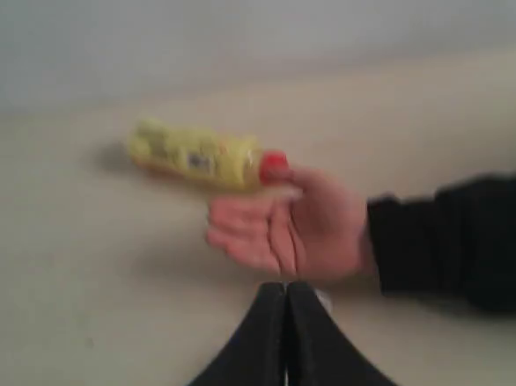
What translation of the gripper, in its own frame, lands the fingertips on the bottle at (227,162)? left by 0.055 m / down by 0.058 m / forward by 0.355 m
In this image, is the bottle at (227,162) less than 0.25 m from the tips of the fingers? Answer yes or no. no
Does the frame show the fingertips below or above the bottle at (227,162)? below
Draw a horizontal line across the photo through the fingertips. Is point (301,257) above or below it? above
